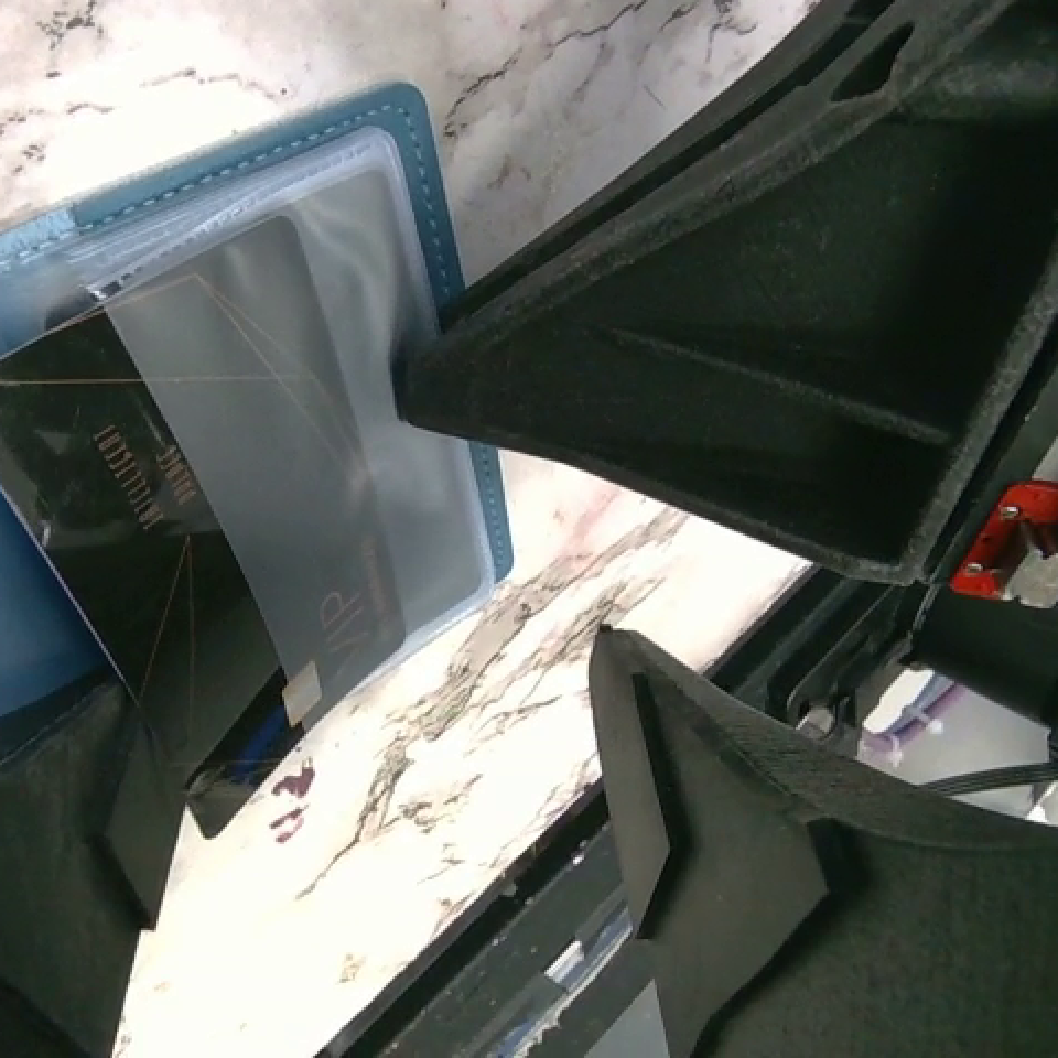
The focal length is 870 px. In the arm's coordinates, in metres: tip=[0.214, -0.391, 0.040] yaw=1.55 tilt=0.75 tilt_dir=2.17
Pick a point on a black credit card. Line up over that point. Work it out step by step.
Black credit card: at (173, 446)
Where the gripper would land: (351, 616)
Gap right in the image ≈ -0.030 m
Gap up in the image ≈ 0.041 m
Image right, in the arm's axes = (cos(yaw), sin(yaw)) = (cos(1.55), sin(1.55)) = (0.021, 1.000)
Image up, in the arm's axes = (-sin(yaw), cos(yaw)) = (-1.000, 0.021)
Move = gap right × image right + gap up × image up = -0.030 × (0.021, 1.000) + 0.041 × (-1.000, 0.021) = (-0.042, -0.029) m
New position = tip + move = (0.214, -0.391) + (-0.042, -0.029) = (0.172, -0.420) m
Length of the move = √((-0.042)² + (-0.029)²) = 0.051 m
Already lined up (within 0.02 m)? 0.051 ≥ 0.02, so no
